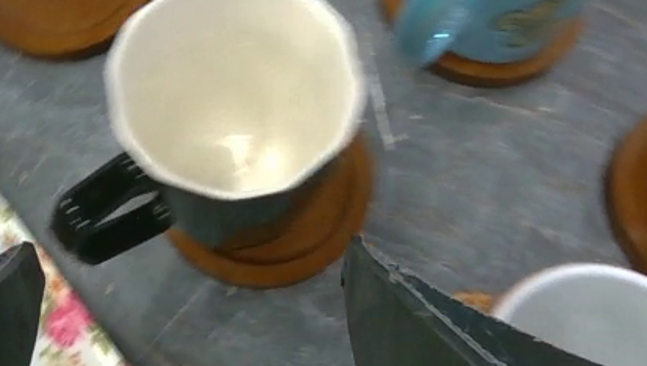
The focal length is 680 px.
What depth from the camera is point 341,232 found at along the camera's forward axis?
326 millimetres

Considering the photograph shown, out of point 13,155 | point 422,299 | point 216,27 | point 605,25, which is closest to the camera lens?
point 422,299

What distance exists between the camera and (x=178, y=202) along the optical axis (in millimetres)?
226

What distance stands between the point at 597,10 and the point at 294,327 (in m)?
0.25

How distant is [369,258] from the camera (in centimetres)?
13.3

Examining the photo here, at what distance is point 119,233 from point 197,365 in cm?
8.1

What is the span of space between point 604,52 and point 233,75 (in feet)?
0.82

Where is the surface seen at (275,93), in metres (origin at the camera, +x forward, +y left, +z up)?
(0.233, 0.017, 0.031)

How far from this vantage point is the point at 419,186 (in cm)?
35.4

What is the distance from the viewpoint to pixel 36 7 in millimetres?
344

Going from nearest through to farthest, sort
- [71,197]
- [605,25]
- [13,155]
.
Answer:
1. [71,197]
2. [13,155]
3. [605,25]

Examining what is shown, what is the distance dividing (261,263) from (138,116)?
12.1cm

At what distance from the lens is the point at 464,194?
35.7cm

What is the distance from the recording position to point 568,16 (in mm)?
340

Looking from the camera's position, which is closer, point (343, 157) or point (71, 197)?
point (71, 197)

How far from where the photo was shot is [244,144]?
23.2cm

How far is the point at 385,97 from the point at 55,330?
20.5cm

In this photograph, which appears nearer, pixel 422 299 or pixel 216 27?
pixel 422 299

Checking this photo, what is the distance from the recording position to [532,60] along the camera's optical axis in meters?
0.38

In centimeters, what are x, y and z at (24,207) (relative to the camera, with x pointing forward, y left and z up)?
(31.4, 14.7, -1.2)

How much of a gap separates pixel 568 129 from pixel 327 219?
0.14m

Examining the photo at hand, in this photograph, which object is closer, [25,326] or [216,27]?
[25,326]

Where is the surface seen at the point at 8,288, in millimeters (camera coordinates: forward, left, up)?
(113, 56, -19)
